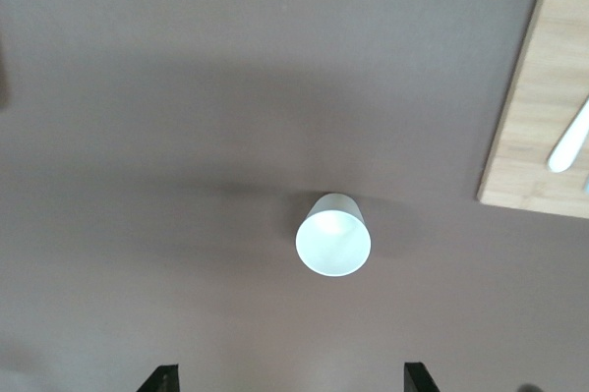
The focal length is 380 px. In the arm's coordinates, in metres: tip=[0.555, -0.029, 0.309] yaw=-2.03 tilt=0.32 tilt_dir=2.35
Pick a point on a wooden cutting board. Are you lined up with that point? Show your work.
Wooden cutting board: pixel (573, 27)
Going straight down, the gripper lands at: (333, 174)
Offset right in the picture: about 0.223 m
Offset up in the picture: about 0.151 m
Picture right, in the arm's axes = (cos(yaw), sin(yaw)) = (cos(-2.03), sin(-2.03)) = (-0.443, -0.896)
Picture up, in the arm's axes = (-sin(yaw), cos(yaw)) = (0.896, -0.443)
Move = offset right * picture right + offset up * picture up = 0.223 * (-0.443, -0.896) + 0.151 * (0.896, -0.443) = (0.037, -0.267) m
Target = tip + move = (0.555, -0.029) + (0.037, -0.267) = (0.592, -0.296) m
Distance to move = sqrt(0.037^2 + (-0.267)^2) = 0.270 m
Lined up (within 0.02 m)? 0.270 >= 0.02, so no
